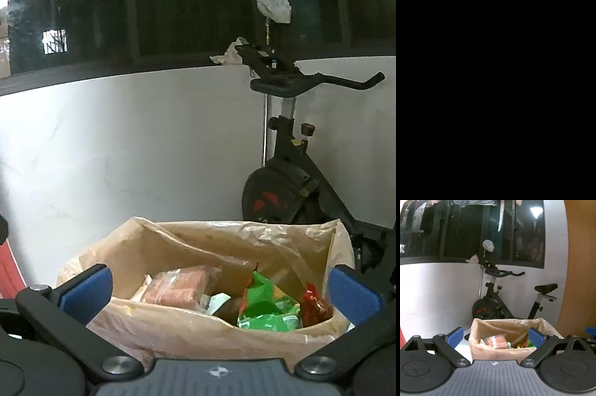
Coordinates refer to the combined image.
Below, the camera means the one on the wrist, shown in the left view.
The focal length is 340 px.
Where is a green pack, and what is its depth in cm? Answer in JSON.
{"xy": [267, 311], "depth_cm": 34.5}
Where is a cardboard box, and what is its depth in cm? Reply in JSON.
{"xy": [185, 334], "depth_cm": 27.6}
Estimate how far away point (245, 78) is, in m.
1.837
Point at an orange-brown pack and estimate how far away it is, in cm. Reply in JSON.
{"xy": [183, 284], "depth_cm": 44.2}
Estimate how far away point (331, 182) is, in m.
1.675
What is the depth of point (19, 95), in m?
1.140
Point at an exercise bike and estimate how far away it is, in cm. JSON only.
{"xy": [317, 184], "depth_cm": 140.1}
